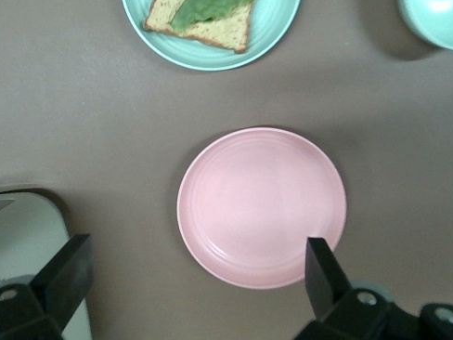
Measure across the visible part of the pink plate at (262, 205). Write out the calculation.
True size ≈ 20.3 cm
Edges: (199, 264), (320, 150)
Size in the image = √((320 − 199)² + (264 − 150)²) = 166 px
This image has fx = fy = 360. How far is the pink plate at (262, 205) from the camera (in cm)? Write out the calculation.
Depth = focal length × true size / size in the image = 360 × 20.3 / 166 = 44.0 cm
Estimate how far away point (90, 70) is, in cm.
42.7
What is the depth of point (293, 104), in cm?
43.1
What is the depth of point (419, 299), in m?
0.463
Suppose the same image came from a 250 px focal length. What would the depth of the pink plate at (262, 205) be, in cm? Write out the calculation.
Depth = focal length × true size / size in the image = 250 × 20.3 / 166 = 30.6 cm
